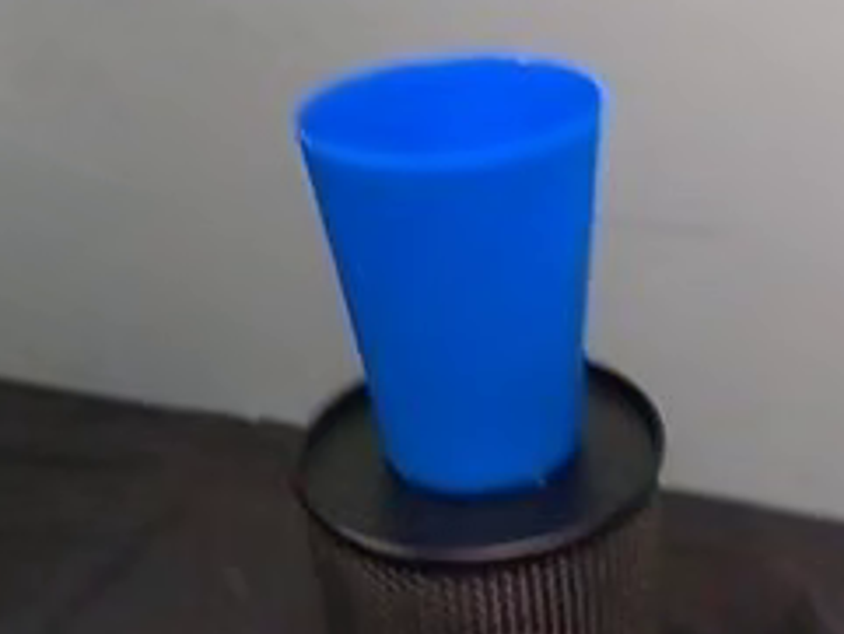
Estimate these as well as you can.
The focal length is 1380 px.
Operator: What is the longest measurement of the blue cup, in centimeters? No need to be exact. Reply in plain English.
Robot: around 10 cm
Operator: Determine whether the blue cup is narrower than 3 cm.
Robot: no
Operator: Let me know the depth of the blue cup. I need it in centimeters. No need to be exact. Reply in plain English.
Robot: The blue cup sits about 25 cm away.
